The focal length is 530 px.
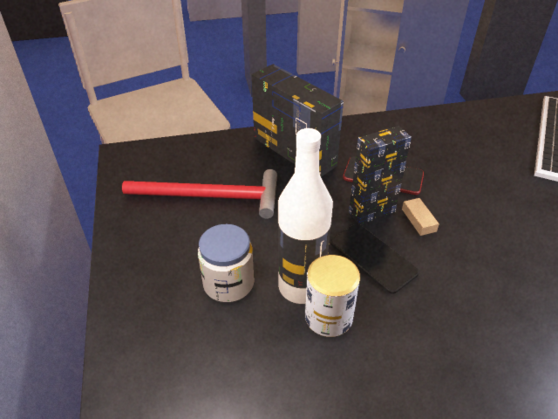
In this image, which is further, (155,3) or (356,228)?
(155,3)

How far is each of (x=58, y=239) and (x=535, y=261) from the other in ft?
3.00

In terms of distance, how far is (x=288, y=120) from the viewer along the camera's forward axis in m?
1.03

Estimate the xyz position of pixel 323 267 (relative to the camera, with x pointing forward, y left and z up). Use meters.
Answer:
(0.751, -0.063, -0.083)

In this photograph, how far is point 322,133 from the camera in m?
0.98

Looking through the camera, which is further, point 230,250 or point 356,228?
point 356,228

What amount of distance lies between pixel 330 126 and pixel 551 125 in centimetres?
53.2

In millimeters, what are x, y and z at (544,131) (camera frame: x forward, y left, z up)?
(1147, -577, 170)

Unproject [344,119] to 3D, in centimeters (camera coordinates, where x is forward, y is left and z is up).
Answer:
(120.4, -15.0, 20.6)

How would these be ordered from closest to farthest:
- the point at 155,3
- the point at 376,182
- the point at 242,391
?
the point at 242,391 → the point at 376,182 → the point at 155,3

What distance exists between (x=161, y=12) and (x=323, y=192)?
150.5 cm

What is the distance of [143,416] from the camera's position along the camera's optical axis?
708 mm

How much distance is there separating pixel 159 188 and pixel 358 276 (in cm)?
44.7

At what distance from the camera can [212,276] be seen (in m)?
0.80

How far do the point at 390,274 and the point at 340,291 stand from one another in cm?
18.1

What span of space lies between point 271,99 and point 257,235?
279 millimetres

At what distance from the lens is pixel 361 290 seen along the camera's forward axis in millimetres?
858

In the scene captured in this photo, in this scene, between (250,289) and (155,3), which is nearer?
(250,289)

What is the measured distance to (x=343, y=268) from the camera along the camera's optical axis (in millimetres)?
750

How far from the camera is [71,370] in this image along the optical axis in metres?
1.05

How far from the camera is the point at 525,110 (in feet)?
4.03

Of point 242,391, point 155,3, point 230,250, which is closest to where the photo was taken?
point 242,391

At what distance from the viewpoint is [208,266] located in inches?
30.94
